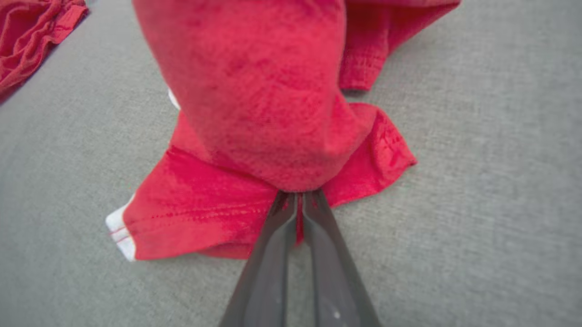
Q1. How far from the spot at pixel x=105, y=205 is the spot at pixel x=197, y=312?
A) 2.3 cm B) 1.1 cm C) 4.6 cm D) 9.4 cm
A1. D) 9.4 cm

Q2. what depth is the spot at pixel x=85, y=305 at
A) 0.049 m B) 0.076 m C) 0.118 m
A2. C) 0.118 m

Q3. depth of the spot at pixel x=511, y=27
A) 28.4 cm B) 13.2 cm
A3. B) 13.2 cm

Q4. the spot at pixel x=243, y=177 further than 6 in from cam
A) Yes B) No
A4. B) No

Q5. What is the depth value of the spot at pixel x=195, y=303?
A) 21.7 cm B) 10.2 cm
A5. B) 10.2 cm

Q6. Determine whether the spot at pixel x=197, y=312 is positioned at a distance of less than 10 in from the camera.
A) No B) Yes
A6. B) Yes

